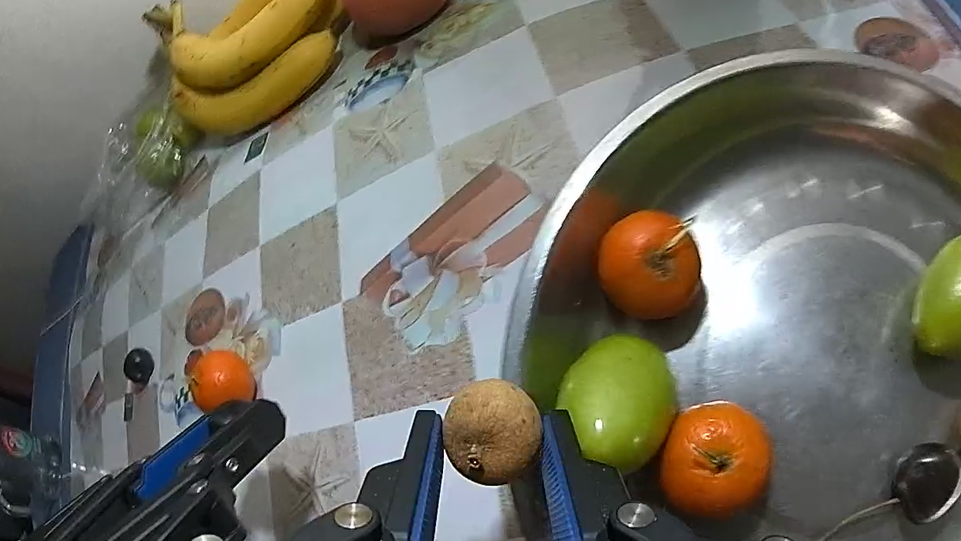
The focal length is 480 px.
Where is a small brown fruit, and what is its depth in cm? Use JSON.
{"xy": [490, 419], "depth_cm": 11.2}
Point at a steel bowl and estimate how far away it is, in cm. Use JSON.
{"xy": [819, 177], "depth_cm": 15.3}
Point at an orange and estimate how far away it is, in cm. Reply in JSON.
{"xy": [718, 454], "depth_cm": 12.4}
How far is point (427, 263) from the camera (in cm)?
22.2
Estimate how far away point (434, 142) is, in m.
0.241
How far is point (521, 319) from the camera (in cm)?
15.9
